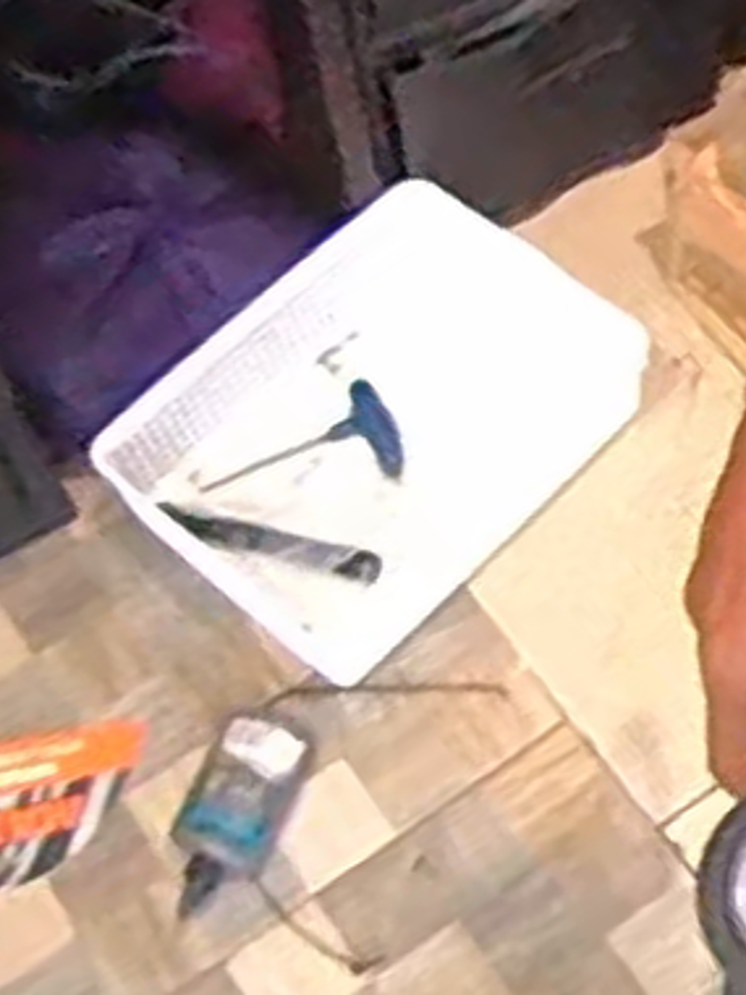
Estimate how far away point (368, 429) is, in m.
1.155
